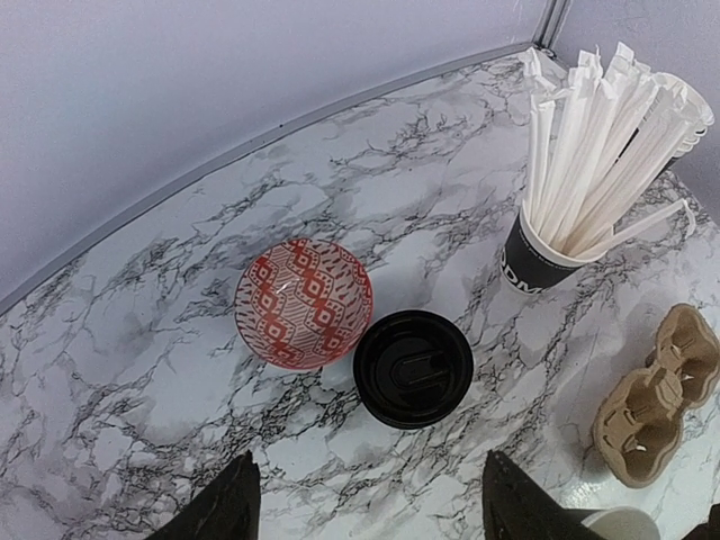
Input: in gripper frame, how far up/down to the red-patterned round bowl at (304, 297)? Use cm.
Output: In gripper coordinates, the vertical correction needed to align with the red-patterned round bowl at (304, 297) is 8.1 cm down.
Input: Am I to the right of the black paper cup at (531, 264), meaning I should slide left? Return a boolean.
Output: False
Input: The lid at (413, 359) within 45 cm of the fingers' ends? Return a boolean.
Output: True
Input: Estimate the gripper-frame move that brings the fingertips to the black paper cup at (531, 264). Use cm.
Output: In the end effector's own frame, reaching the black paper cup at (531, 264) takes a move of 14.2 cm right, 3.2 cm down and 22.6 cm forward.
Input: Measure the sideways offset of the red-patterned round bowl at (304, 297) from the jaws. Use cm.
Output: The lateral offset of the red-patterned round bowl at (304, 297) from the gripper fingertips is 6.2 cm left.
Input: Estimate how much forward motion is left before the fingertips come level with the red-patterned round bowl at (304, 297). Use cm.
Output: In the pointing direction, the distance still to close between the jaws and the red-patterned round bowl at (304, 297) is 25.8 cm.
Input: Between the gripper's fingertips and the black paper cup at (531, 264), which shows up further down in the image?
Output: The gripper's fingertips are further down in the image.
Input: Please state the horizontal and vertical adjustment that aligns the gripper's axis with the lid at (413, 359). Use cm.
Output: To line the gripper up with the lid at (413, 359) in its own frame, it should move 3.5 cm right and 9.7 cm down.
